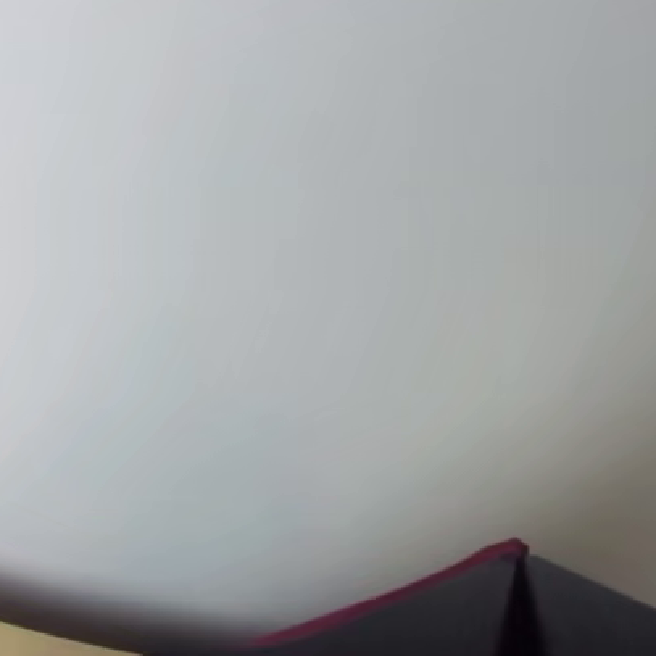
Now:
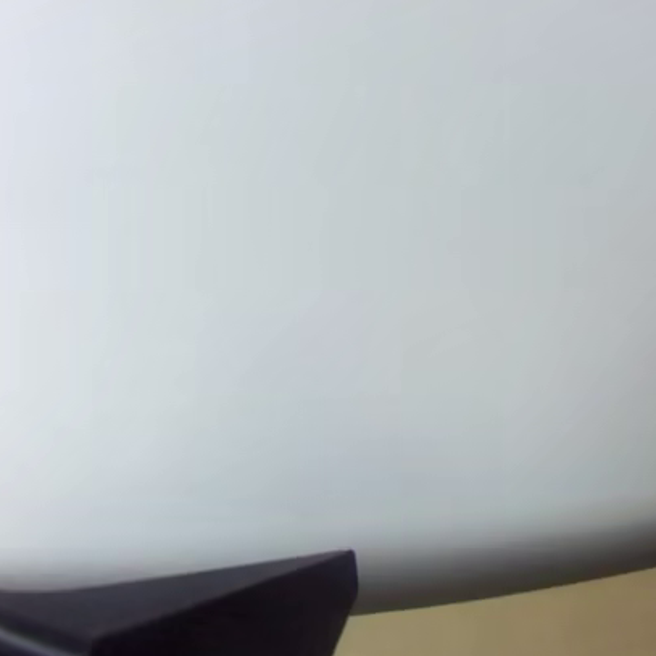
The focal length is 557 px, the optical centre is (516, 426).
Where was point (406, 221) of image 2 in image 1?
[370, 440]
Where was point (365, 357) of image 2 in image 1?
[322, 513]
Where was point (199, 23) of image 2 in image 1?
[261, 267]
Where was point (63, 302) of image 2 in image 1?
[121, 423]
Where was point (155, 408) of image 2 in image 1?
[172, 508]
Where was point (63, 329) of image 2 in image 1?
[117, 440]
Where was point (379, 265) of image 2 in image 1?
[346, 462]
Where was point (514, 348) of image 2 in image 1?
[420, 525]
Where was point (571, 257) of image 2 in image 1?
[471, 478]
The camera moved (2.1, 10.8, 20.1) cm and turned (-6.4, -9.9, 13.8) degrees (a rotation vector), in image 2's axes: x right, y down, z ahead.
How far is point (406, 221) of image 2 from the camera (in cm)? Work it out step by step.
Same point in image 1: (370, 440)
Lens distortion: too large to triangulate
Depth ≈ 33.1 cm
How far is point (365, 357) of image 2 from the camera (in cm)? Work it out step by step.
Same point in image 1: (322, 513)
Lens distortion: too large to triangulate
Depth ≈ 36.9 cm
